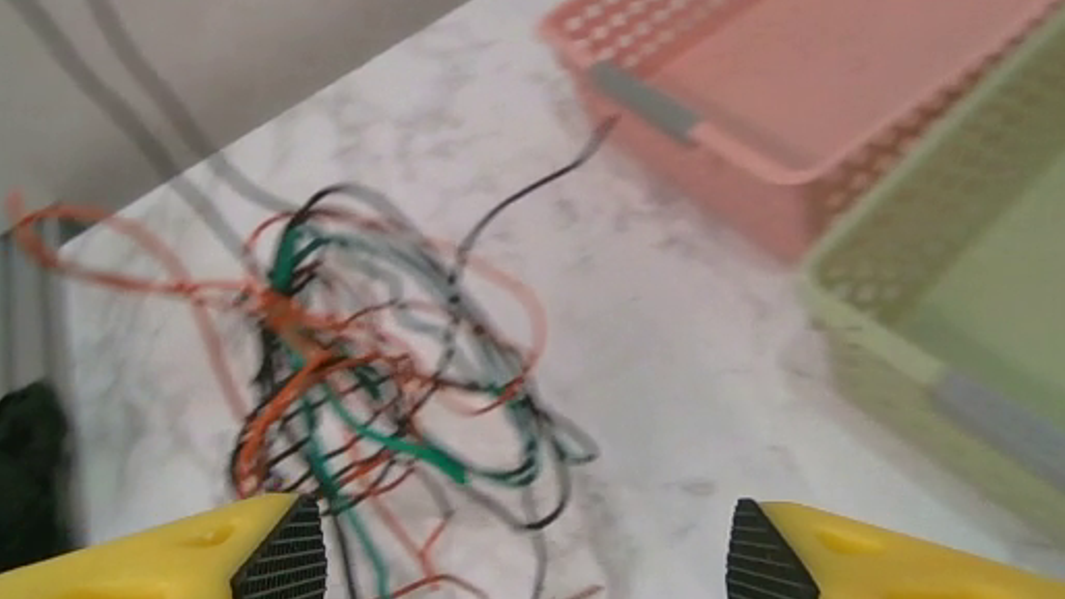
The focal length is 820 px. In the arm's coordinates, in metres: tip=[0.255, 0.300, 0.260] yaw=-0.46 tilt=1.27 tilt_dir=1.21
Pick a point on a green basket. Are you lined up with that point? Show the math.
Green basket: at (999, 295)
Spot straight below the gripper: below the image
Error right in the image ≈ 0.145 m
Error up in the image ≈ 0.194 m
Image right, in the arm's axes = (cos(yaw), sin(yaw)) = (cos(-0.46), sin(-0.46)) = (0.896, -0.444)
Image up, in the arm's axes = (-sin(yaw), cos(yaw)) = (0.444, 0.896)
Move = error right × image right + error up × image up = 0.145 × (0.896, -0.444) + 0.194 × (0.444, 0.896) = (0.216, 0.109) m
Goal = tip + move = (0.255, 0.300) + (0.216, 0.109) = (0.471, 0.409) m
Length of the move = √(0.216² + 0.109²) = 0.242 m
Lined up (within 0.02 m)? 0.242 ≥ 0.02, so no
